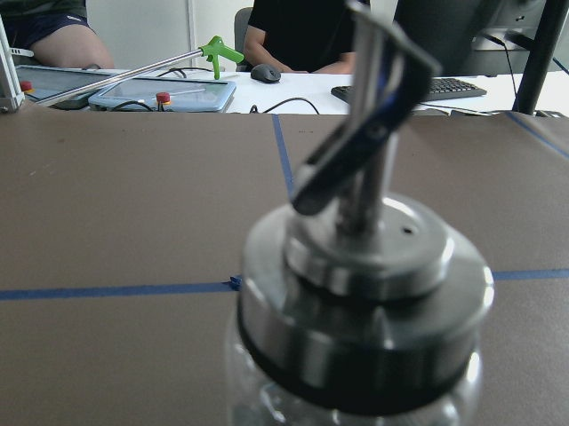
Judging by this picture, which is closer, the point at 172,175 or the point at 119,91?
the point at 172,175

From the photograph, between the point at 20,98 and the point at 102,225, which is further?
the point at 20,98

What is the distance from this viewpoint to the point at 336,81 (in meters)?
1.241

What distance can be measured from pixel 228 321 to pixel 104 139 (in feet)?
1.198

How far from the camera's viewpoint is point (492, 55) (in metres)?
0.803

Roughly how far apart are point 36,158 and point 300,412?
1.576 ft

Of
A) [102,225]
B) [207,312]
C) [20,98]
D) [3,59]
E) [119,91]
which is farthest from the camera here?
[119,91]

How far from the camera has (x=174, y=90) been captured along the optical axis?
978 millimetres

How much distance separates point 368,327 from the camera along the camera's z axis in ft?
0.379

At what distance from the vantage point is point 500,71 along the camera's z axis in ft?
2.739

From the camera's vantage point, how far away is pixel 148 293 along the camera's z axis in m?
0.307

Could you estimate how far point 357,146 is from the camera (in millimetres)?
112

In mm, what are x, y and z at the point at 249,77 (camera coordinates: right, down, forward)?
(-108, -401, 1229)

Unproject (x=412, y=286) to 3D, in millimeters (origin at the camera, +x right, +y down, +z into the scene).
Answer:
(37, 22, 120)

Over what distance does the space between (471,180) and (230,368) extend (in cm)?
43.4

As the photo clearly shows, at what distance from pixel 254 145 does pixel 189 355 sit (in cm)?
34.5

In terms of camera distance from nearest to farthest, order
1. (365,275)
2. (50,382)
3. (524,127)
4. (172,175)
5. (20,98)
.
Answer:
(365,275), (50,382), (172,175), (20,98), (524,127)

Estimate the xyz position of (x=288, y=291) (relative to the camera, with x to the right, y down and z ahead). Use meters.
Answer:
(0.001, 0.024, 0.125)

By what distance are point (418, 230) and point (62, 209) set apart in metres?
0.368

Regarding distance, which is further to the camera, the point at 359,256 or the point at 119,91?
the point at 119,91

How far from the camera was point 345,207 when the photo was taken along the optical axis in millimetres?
127

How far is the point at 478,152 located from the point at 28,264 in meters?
0.549

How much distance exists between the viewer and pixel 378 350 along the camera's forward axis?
0.371 feet
